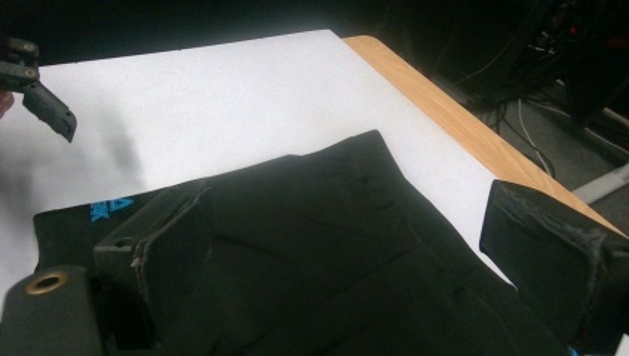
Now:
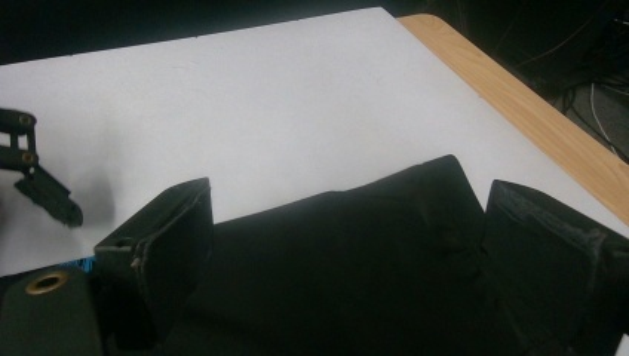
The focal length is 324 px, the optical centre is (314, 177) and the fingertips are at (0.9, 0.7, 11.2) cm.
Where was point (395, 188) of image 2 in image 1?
[336, 153]
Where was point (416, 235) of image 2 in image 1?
[350, 182]
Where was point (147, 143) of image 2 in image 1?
[144, 126]
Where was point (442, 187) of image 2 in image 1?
[370, 152]
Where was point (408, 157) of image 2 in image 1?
[347, 134]
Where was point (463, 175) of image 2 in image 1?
[384, 144]
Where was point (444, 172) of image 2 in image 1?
[371, 142]
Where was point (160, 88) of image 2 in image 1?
[153, 87]
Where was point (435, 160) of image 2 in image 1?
[364, 134]
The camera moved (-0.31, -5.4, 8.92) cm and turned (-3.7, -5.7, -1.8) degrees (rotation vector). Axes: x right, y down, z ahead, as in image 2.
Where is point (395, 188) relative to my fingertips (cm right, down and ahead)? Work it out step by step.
Match in image 1: (336, 153)
Lens distortion: small
Corrected for the turn = (336, 153) rotated by (3.7, 5.7, 1.8) degrees = (370, 133)
Disparity in y = 133 - 188 = -55 px
Pixels from centre = 133 - 177 = -44 px
Depth = (focal length · move down - pixels from centre · move ahead) / disparity = (324 · (-5.4) - (-44) · 8.92) / (-55) = (-1749.6 - (-392.48)) / (-55) = -1357.12 / (-55) = 24.7 cm
Right of the camera = (x - centre x) · depth / focal length = (395 - 314) · 24.7 / 324 = 6.2 cm
Down from the camera = (y - centre y) · depth / focal length = (188 - 177) · 24.7 / 324 = 0.8 cm
Offset = (right, down, depth) - fingertips = (6.2, 0.8, 24.7) - (0.9, 0.7, 11.2) = (5.3, 0.1, 13.5) cm
Would the fingertips close on that exact spot? no
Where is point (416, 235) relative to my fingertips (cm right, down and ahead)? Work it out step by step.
Match in image 1: (350, 182)
Lens distortion: small
Corrected for the turn = (350, 182) rotated by (3.7, 5.7, 1.8) degrees = (383, 163)
Disparity in y = 163 - 235 = -72 px
Pixels from centre = 163 - 177 = -14 px
Depth = (focal length · move down - pixels from centre · move ahead) / disparity = (324 · (-5.4) - (-14) · 8.92) / (-72) = (-1749.6 - (-124.88)) / (-72) = -1624.72 / (-72) = 22.6 cm
Right of the camera = (x - centre x) · depth / focal length = (416 - 314) · 22.6 / 324 = 7.1 cm
Down from the camera = (y - centre y) · depth / focal length = (235 - 177) · 22.6 / 324 = 4.0 cm
Offset = (right, down, depth) - fingertips = (7.1, 4.0, 22.6) - (0.9, 0.7, 11.2) = (6.2, 3.3, 11.4) cm
Would the fingertips close on that exact spot? no
